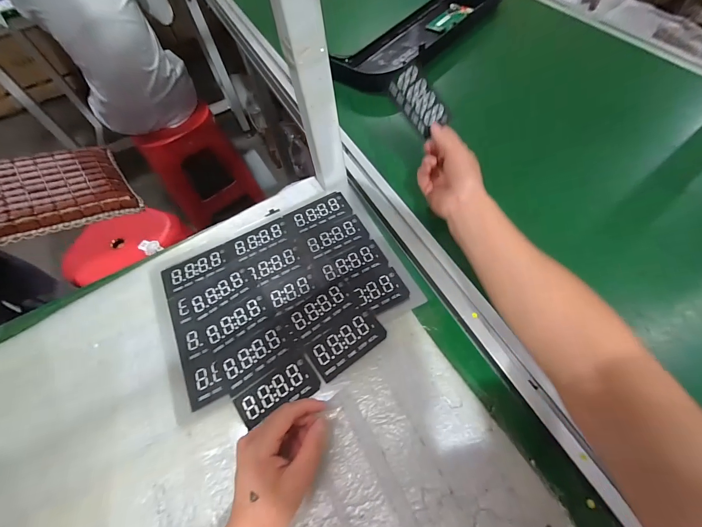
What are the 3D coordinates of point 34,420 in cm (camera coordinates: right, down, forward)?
(-38.6, 19.2, 39.5)

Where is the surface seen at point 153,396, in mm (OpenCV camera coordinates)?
(-229, 154, 376)

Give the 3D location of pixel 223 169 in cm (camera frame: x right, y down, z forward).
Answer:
(-53.5, -39.5, 136.4)

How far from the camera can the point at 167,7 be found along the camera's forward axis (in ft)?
3.458

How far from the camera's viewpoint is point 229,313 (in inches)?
16.54

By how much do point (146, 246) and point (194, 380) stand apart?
715 millimetres

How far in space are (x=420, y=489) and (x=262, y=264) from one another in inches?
12.66

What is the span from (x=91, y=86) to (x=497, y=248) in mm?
1296

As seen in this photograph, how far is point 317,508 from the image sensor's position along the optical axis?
31.3cm

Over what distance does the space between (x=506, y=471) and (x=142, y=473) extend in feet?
1.211

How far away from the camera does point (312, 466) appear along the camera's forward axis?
11.65 inches

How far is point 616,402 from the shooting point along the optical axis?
0.245 meters

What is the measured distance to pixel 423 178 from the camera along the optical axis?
0.438 meters

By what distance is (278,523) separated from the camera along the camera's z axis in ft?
0.902

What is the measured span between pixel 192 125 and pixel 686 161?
4.552 ft

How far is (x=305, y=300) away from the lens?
41.8cm

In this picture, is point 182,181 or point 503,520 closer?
point 503,520

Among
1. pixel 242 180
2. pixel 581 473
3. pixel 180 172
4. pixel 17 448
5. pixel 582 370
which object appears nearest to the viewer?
pixel 582 370

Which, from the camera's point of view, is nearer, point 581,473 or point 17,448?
point 581,473

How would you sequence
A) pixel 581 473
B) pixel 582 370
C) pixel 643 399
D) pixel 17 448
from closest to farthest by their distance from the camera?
pixel 643 399 → pixel 582 370 → pixel 581 473 → pixel 17 448

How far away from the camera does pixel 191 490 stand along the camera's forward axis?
33.0cm

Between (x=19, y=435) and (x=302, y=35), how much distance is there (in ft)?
1.857

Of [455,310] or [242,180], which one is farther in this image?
[242,180]
